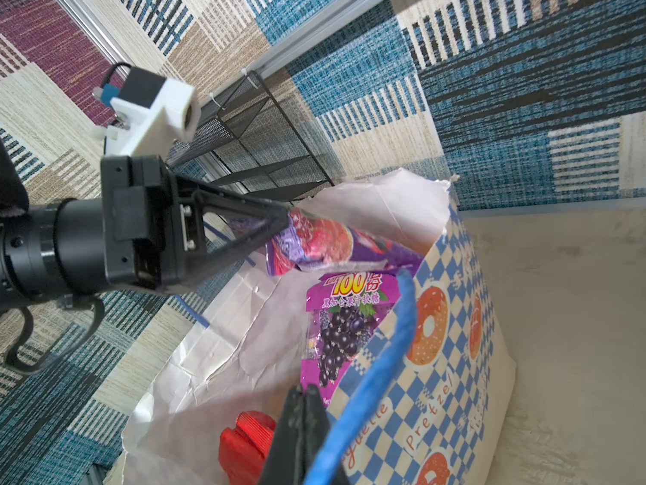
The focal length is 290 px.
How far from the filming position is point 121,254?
135mm

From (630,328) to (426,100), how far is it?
14.53 inches

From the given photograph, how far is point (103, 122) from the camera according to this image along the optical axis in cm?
67.5

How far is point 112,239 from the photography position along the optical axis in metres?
0.136

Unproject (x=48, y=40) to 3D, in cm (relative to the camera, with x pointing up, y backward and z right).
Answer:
(42.2, -59.5, -61.2)

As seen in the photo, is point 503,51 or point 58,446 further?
point 58,446

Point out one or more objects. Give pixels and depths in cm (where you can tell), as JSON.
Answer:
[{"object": "blue handle", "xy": [384, 355]}, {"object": "berry packet", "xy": [322, 245], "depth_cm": 21.7}]

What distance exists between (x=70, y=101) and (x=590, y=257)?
1.011m

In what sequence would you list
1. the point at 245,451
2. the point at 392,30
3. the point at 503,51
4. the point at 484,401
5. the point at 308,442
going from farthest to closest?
the point at 392,30 → the point at 503,51 → the point at 484,401 → the point at 245,451 → the point at 308,442

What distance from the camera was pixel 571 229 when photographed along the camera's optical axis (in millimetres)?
439

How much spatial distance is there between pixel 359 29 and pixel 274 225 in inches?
15.06

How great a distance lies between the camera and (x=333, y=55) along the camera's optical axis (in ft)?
1.583

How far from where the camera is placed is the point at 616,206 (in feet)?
1.408

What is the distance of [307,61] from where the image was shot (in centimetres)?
51.0

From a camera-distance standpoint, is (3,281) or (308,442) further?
(3,281)

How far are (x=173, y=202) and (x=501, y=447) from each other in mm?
391

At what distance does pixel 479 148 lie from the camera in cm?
49.7

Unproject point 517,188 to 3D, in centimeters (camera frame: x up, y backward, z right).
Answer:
(8.6, -51.6, 32.6)
